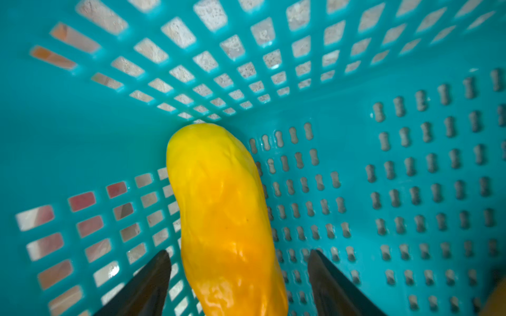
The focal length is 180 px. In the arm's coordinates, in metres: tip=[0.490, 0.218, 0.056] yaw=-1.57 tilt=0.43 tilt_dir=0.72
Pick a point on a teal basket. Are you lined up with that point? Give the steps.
Teal basket: at (357, 92)
Spot straight below the gripper: (243, 259)
Gap right in the image ~ 0.056 m
Gap up in the image ~ 0.084 m
Image right, in the arm's axes = (cos(yaw), sin(yaw)) = (cos(-1.57), sin(-1.57)) = (0.001, -1.000)
Image up, in the arm's axes = (-sin(yaw), cos(yaw)) = (1.000, 0.001)
Move = gap right * image right + gap up * image up = 0.056 * (0.001, -1.000) + 0.084 * (1.000, 0.001) = (0.084, -0.056) m
New position = tip + move = (0.490, 0.218) + (0.084, -0.056) = (0.574, 0.162) m
Length of the move = sqrt(0.084**2 + (-0.056)**2) = 0.101 m
Lined up (within 0.02 m)? 0.101 >= 0.02, so no
